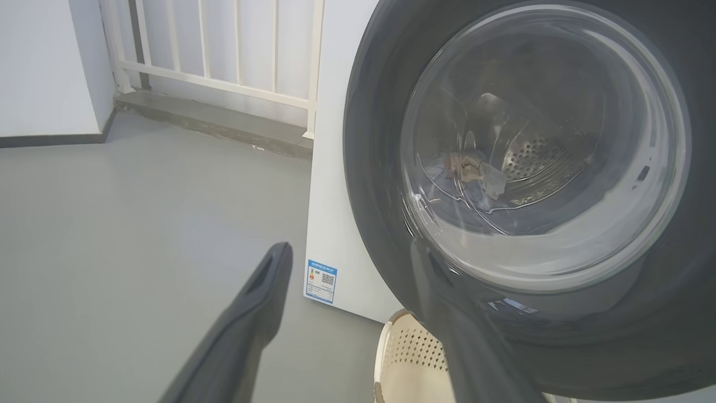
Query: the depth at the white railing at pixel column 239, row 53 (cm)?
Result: 115.9
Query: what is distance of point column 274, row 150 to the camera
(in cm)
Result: 130.8
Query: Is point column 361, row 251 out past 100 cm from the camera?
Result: nope
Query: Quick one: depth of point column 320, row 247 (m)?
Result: 0.602
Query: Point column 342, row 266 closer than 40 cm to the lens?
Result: nope
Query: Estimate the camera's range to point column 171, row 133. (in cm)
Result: 138.4
